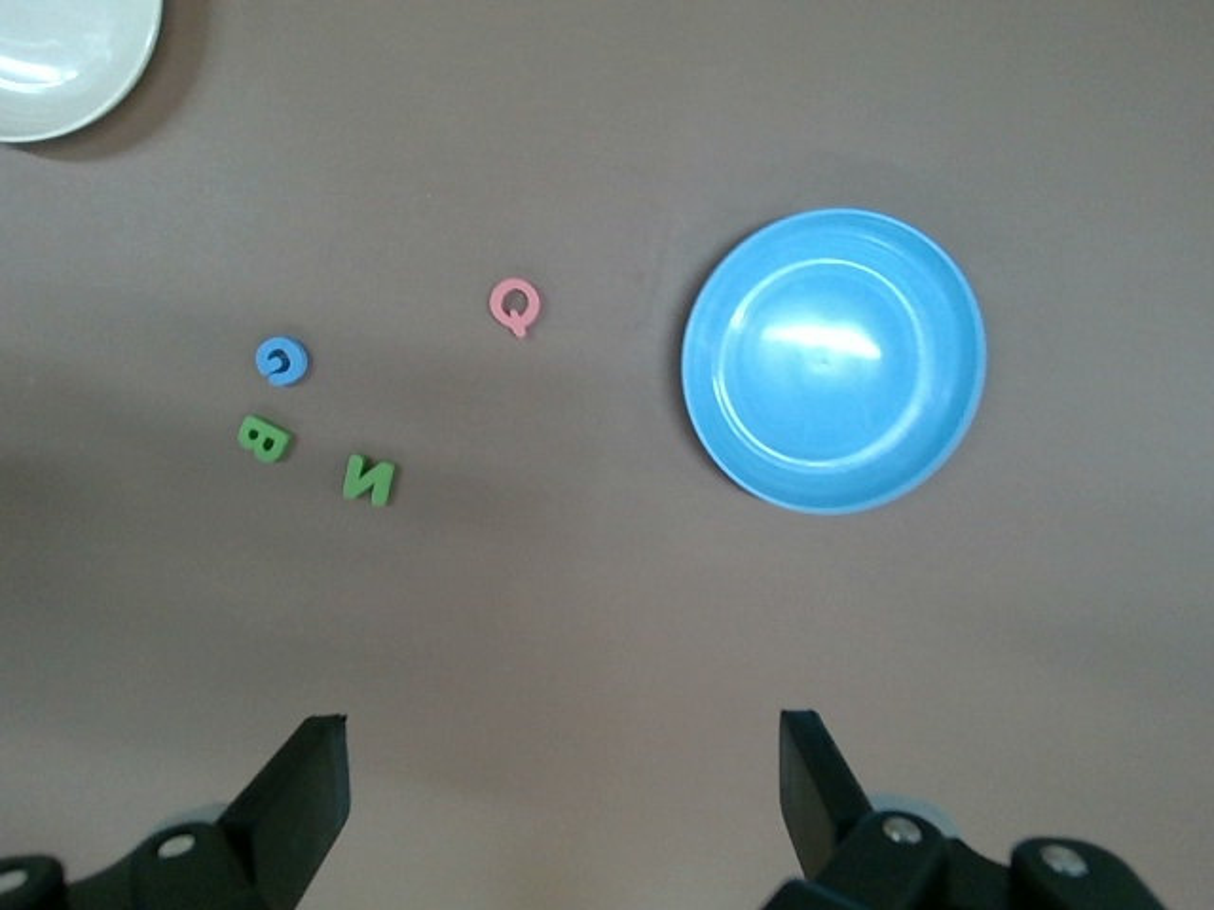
**Question:** From where this photo was taken, how far away is the blue plate? (Unit: cm) Just the number.
**Answer:** 49.2

**Question:** Is the width of the blue plate above 9.4 centimeters? Answer yes or no.
**Answer:** yes

